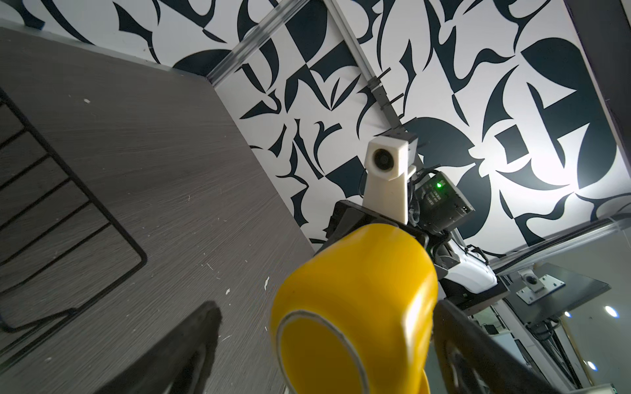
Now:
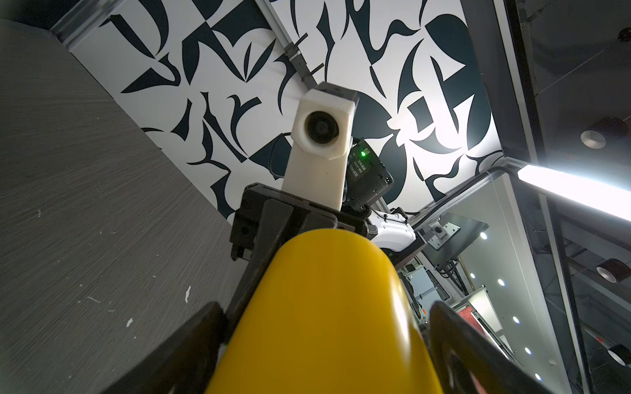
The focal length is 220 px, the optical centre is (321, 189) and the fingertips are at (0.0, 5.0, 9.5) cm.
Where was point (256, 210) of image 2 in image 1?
[341, 214]
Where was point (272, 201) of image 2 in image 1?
[351, 209]
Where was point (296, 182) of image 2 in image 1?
[371, 200]
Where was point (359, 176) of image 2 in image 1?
[434, 205]
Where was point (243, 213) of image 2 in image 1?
[335, 217]
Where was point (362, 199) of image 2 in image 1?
[438, 225]
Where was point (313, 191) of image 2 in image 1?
[383, 206]
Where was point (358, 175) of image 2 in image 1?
[433, 204]
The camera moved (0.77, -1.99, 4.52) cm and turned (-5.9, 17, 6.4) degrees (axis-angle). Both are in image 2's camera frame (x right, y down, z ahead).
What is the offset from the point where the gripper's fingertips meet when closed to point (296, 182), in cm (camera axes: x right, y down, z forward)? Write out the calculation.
In image 1: (371, 200)
Lens distortion: small
With the camera's turn undone = (371, 200) rotated by (5.9, -17, -6.4) degrees = (305, 175)
Disparity in x = 305 − 296 = 9 px, too small to triangulate
Estimated depth ≈ 15.7 cm
Right of the camera = (x − centre x) × depth / focal length = (296 − 321) × 15.7 / 220 = -1.8 cm
Down from the camera = (y − centre y) × depth / focal length = (182 − 189) × 15.7 / 220 = -0.5 cm
Offset = (right, down, depth) − fingertips = (-1.8, -0.5, 15.7) − (0.0, 5.0, 9.5) = (-1.8, -5.5, 6.2) cm
Is that point where the fingertips would close? no
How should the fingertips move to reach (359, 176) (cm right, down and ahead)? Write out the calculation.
In image 1: (434, 205)
Lens distortion: small
With the camera's turn undone = (434, 205) rotated by (5.9, -17, -6.4) degrees = (360, 174)
Disparity in y = 174 − 176 = -2 px, too small to triangulate
Estimated depth ≈ 22.9 cm
Right of the camera = (x − centre x) × depth / focal length = (359 − 321) × 22.9 / 220 = 4.0 cm
Down from the camera = (y − centre y) × depth / focal length = (176 − 189) × 22.9 / 220 = -1.4 cm
Offset = (right, down, depth) − fingertips = (4.0, -1.4, 22.9) − (0.0, 5.0, 9.5) = (4.0, -6.4, 13.4) cm
Is that point where the fingertips would close? no
